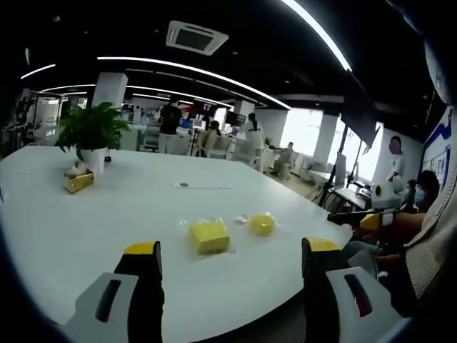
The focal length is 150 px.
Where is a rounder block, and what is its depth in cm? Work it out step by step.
Location: (263, 224)
Edges: (248, 224), (275, 224)
Size in pixels = 275 - 248 = 27 px
True size ≈ 8.6 cm
Depth = focal length * true size / size in pixels = 150 * 8.6 / 27 = 47.8 cm
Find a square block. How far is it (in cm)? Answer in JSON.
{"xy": [208, 236], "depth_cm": 33.1}
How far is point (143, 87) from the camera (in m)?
4.791
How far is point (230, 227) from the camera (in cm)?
45.3
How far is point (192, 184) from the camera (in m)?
0.700
